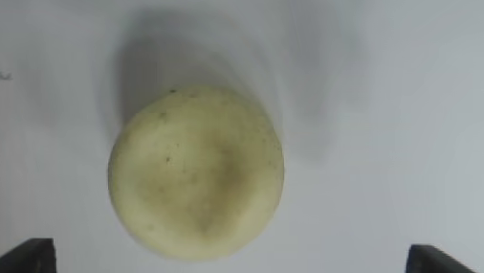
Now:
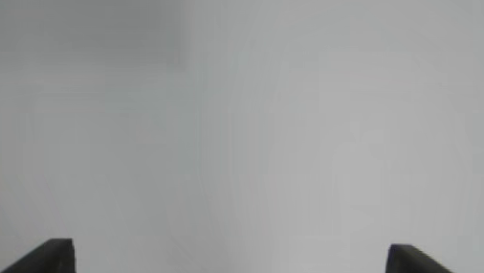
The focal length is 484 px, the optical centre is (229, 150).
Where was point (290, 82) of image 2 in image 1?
out of view
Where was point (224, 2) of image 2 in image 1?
out of view
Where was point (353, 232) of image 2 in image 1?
out of view
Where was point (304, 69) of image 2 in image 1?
out of view
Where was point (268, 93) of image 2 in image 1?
out of view
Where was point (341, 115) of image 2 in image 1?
out of view
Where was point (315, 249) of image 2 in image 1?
out of view
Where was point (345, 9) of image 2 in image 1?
out of view
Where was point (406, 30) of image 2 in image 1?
out of view
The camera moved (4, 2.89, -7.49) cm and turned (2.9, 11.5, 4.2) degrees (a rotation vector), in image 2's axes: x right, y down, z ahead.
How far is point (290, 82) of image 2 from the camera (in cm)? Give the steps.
Match in image 1: out of view, so can't triangulate
Depth ≈ 25.3 cm
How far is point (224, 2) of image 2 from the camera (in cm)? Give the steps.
Match in image 1: out of view, so can't triangulate
Depth ≈ 23.6 cm
